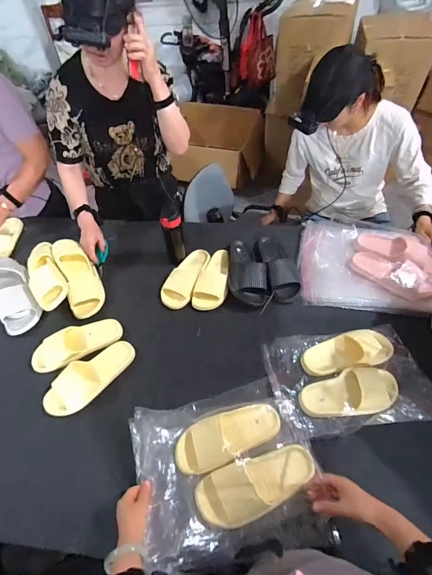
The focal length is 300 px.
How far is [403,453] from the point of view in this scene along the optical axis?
26.96 inches

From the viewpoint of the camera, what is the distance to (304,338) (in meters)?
0.853

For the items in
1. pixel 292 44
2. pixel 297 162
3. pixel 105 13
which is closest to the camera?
pixel 105 13

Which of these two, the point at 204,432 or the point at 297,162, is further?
the point at 297,162

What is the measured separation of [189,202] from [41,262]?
0.613 meters

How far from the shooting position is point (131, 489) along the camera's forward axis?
25.22 inches

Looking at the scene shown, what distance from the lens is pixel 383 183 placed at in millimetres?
1273

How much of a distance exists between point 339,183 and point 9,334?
127.8cm

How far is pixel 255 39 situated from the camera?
2.121 metres

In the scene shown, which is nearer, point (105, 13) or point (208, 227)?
point (105, 13)

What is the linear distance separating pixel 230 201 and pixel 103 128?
2.354 ft

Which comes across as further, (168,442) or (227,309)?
(227,309)

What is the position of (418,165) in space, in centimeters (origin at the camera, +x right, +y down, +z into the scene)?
(73.2, -44.3, 109.8)

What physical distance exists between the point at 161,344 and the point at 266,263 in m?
0.406

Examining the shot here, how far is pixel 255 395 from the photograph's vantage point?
0.767 metres

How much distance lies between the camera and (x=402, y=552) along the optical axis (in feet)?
1.518

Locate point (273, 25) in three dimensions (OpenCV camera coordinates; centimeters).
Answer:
(41.7, -191.4, 221.6)

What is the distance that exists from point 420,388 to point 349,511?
36.2 centimetres

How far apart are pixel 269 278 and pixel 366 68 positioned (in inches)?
27.68

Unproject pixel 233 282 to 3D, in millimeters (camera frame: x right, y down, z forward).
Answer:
(54, -15, 930)

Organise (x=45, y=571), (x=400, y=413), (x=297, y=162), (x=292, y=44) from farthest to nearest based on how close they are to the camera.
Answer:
(x=292, y=44) → (x=297, y=162) → (x=45, y=571) → (x=400, y=413)

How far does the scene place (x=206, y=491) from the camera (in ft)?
2.119

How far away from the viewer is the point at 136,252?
3.448ft
